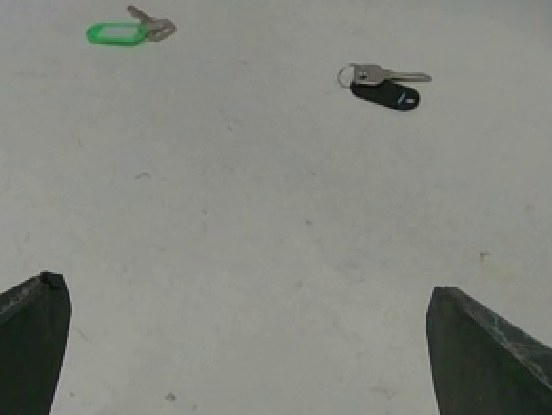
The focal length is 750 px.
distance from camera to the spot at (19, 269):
439 millimeters
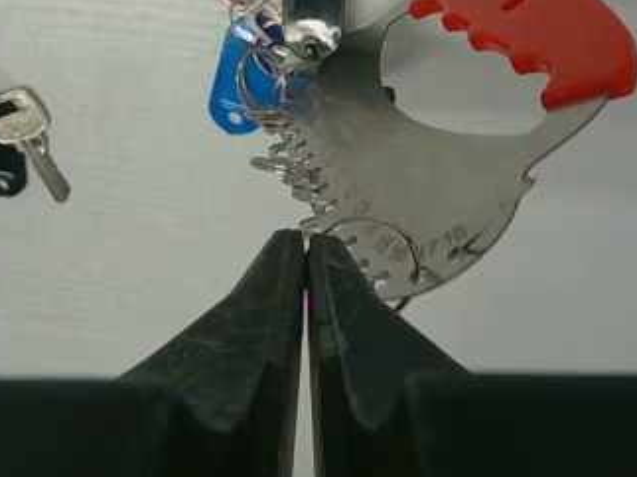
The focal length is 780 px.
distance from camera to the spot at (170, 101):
297 millimeters
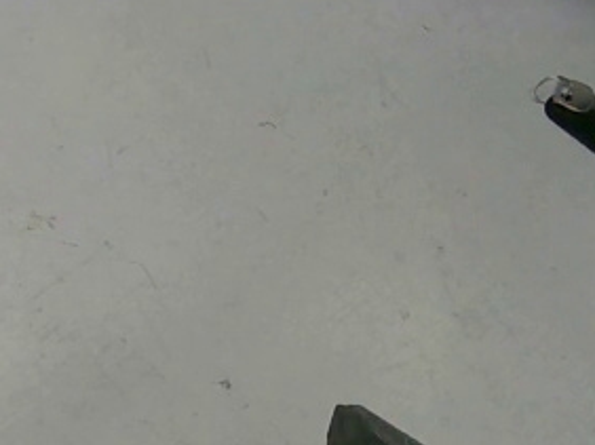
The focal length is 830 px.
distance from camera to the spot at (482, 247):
439 millimeters
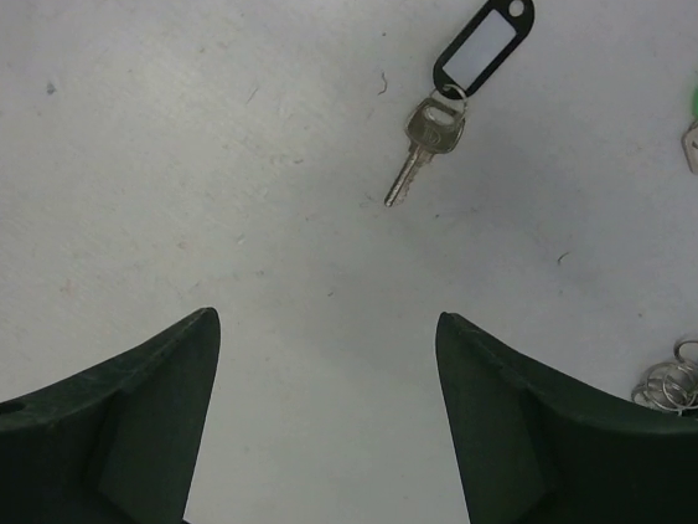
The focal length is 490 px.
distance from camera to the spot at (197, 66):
214 millimeters
